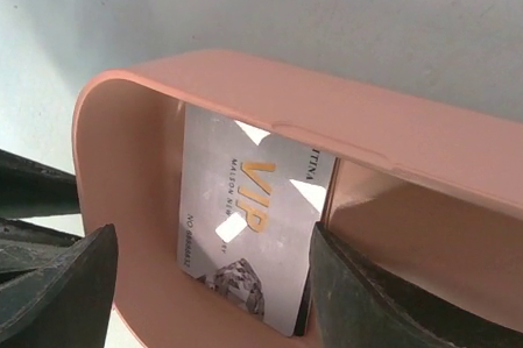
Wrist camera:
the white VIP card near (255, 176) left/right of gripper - right
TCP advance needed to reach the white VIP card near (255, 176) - 0.019 meters
